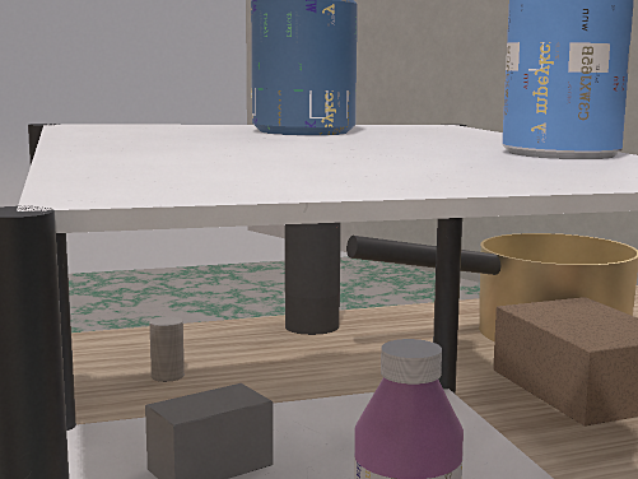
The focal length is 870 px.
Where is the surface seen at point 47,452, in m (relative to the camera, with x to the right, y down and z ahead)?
(-0.084, 0.066, 0.279)

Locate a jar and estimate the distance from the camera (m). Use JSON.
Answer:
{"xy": [303, 51], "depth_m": 0.565}

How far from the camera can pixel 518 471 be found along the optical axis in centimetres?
59.9

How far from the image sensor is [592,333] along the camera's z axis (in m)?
0.729

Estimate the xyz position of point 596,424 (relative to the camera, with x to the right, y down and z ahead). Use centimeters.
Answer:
(22.7, 15.2, 69.6)

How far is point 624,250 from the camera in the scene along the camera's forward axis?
3.112ft

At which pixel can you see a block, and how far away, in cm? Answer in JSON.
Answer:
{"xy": [209, 437], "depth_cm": 58.1}

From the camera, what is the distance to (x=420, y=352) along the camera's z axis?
0.421 m

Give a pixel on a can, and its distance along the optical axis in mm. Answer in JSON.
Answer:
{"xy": [569, 37], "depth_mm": 438}

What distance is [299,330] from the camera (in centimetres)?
94.0

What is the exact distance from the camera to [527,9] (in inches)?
17.68

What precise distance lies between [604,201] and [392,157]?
0.474ft

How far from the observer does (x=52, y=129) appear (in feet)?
1.958

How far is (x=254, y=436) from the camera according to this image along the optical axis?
23.65 inches
